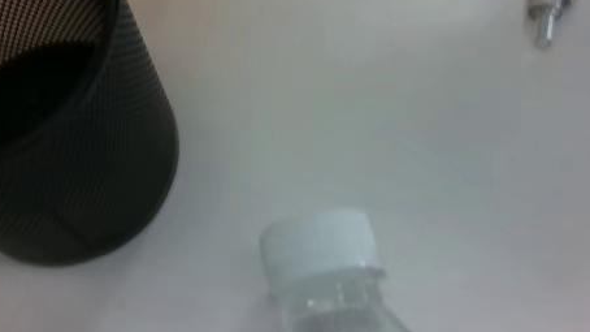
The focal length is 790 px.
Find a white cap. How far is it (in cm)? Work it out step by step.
Pixel: (326, 242)
Edges: (263, 260), (373, 235)
Span in the image = sqrt((373 - 263)^2 + (260 - 235)^2) = 113 px
Real span ≈ 3.7 cm
Depth = focal length * real span / span in the image = 790 * 3.7 / 113 = 25.9 cm
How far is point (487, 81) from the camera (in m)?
0.273
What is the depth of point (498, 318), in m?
0.244
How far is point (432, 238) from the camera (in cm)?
25.5
